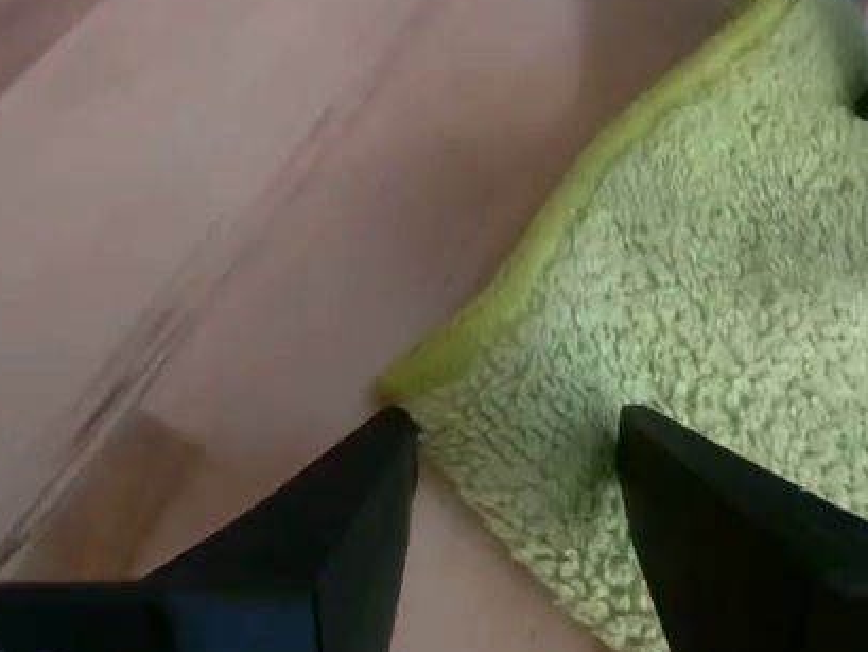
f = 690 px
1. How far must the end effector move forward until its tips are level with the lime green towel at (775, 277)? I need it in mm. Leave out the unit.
34
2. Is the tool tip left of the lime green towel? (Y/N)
Y
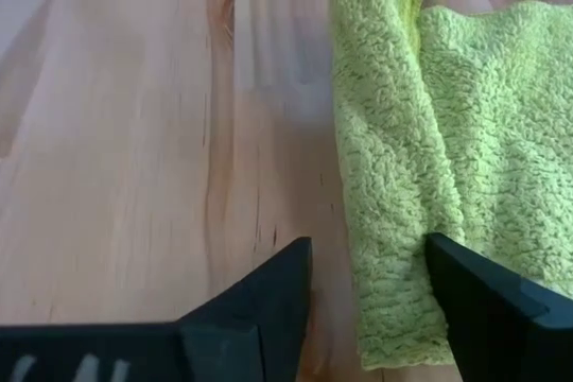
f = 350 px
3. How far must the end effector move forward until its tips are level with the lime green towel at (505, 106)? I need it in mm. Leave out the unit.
50
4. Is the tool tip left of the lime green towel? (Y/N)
Y
